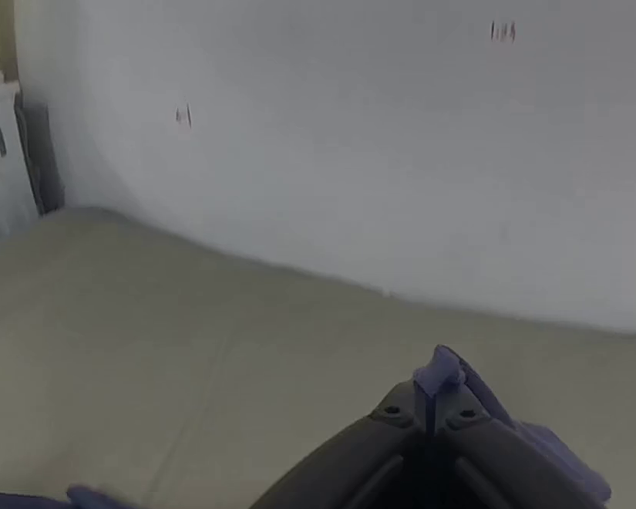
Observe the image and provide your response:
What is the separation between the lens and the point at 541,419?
511 millimetres

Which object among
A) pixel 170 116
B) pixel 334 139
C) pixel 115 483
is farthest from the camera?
pixel 170 116

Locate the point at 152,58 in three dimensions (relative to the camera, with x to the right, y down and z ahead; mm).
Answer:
(-385, -406, 871)

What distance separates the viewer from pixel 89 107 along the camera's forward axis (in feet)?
3.43

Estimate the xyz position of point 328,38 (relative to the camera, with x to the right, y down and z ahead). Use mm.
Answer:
(3, -355, 671)

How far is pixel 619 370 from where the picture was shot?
552mm

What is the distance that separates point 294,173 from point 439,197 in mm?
280

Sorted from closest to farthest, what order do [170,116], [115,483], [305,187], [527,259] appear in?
[115,483], [527,259], [305,187], [170,116]

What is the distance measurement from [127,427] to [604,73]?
0.84 meters

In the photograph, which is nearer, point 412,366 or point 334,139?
point 412,366

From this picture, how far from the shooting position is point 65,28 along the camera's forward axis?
979 mm

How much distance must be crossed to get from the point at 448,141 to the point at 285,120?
0.30m

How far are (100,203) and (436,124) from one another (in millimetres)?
981

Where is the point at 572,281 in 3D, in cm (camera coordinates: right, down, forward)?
(43.4, 5.6, 66.9)

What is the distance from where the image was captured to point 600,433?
0.47m

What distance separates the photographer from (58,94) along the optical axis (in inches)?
43.34

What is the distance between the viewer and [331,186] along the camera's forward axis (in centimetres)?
79.9

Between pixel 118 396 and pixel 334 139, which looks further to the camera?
pixel 334 139

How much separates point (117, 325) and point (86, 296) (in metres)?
0.13

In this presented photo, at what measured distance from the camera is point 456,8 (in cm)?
55.4

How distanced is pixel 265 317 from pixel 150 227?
0.47 meters

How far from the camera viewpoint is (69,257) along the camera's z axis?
910 mm

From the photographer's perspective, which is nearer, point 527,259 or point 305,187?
point 527,259
